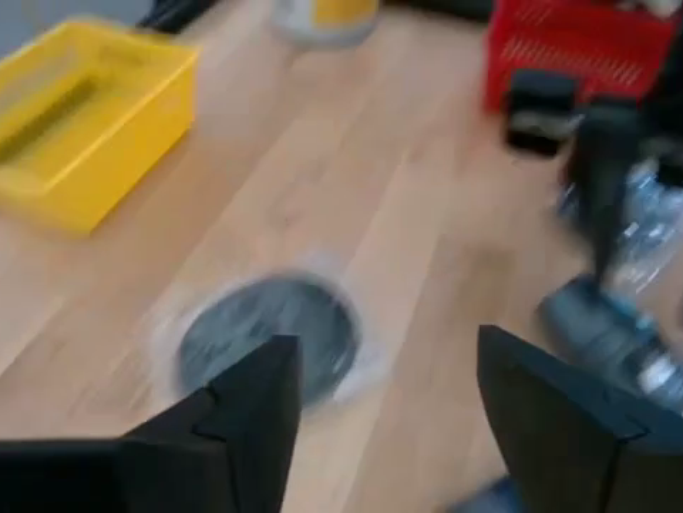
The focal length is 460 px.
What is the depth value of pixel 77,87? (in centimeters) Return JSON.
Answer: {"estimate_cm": 35.8}
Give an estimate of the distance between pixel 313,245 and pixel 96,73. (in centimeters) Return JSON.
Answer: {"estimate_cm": 23.3}
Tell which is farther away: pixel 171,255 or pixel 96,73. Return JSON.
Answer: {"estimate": "pixel 96,73"}
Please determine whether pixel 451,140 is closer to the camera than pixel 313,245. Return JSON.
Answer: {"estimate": false}
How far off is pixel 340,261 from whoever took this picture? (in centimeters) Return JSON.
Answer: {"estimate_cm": 28.7}
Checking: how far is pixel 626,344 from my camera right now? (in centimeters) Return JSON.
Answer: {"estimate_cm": 21.2}
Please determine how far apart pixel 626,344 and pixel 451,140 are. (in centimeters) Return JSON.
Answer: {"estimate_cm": 20.4}
